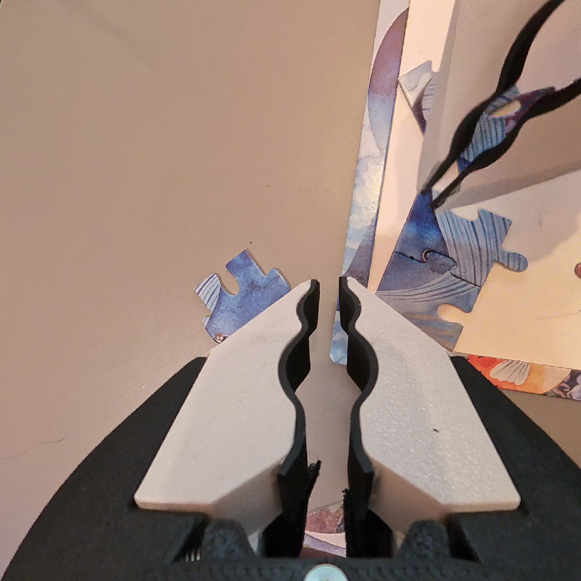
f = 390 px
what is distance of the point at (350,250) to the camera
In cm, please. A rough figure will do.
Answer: approx. 19 cm
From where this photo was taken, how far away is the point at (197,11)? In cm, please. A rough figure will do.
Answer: approx. 20 cm
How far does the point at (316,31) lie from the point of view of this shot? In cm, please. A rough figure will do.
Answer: approx. 19 cm
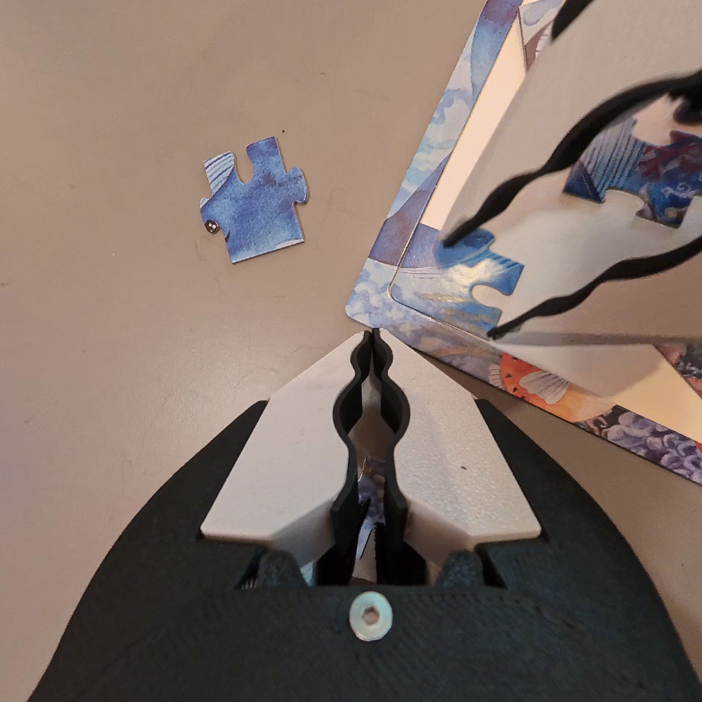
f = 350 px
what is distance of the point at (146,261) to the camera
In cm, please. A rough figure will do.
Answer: approx. 17 cm
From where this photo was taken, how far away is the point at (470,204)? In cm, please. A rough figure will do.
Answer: approx. 11 cm
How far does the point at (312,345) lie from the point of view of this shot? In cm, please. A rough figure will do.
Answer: approx. 16 cm
